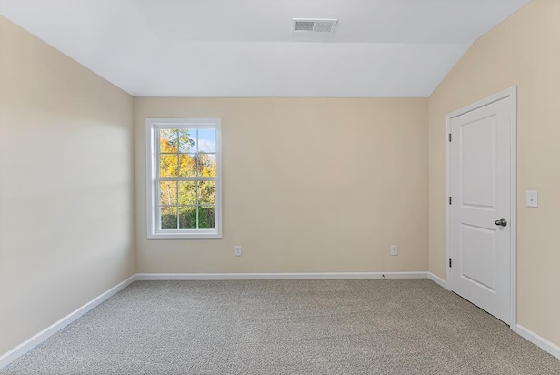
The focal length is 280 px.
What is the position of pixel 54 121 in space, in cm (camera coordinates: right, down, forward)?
(-194, -57, 245)

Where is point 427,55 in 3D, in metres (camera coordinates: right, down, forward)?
(1.64, -1.47, 3.14)

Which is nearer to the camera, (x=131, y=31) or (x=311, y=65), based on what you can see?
(x=131, y=31)

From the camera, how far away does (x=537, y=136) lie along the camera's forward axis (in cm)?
221

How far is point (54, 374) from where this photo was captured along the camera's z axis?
1907 millimetres

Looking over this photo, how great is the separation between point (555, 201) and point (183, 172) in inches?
151

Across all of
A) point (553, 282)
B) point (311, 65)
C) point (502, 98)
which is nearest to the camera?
point (553, 282)

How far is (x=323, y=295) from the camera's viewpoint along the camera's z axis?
10.6ft

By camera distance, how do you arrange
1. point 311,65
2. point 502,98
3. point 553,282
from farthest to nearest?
point 311,65, point 502,98, point 553,282

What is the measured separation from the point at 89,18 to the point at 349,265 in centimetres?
379

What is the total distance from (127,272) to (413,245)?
3741 mm

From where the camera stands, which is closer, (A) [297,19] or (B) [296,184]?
(A) [297,19]

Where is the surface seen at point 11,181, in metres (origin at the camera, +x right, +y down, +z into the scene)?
(-1.94, -0.04, 2.06)

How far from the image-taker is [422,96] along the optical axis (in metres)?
3.77

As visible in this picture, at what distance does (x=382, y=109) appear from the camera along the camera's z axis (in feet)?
12.4

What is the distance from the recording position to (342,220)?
12.5 ft

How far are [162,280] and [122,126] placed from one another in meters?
2.03

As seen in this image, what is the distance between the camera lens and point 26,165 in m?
2.18

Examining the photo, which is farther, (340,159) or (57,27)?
(340,159)

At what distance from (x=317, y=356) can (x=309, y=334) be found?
0.31m

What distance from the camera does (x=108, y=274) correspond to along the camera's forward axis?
10.6 ft

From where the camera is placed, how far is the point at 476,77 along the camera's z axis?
9.43 feet

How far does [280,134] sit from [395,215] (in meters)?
1.88
